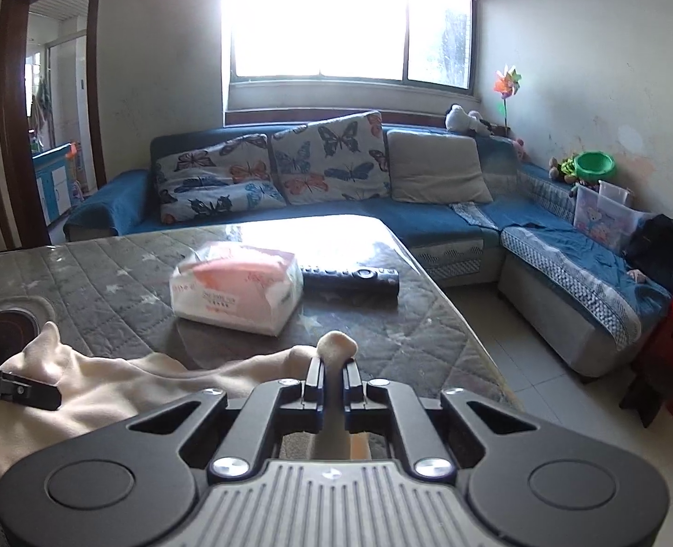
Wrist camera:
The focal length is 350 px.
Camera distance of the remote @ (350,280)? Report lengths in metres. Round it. 0.39
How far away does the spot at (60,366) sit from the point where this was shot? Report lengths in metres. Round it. 0.21
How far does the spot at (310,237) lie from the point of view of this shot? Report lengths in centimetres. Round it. 53
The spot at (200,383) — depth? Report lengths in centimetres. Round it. 22
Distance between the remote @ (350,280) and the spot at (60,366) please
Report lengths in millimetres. 313
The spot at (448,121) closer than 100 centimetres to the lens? no
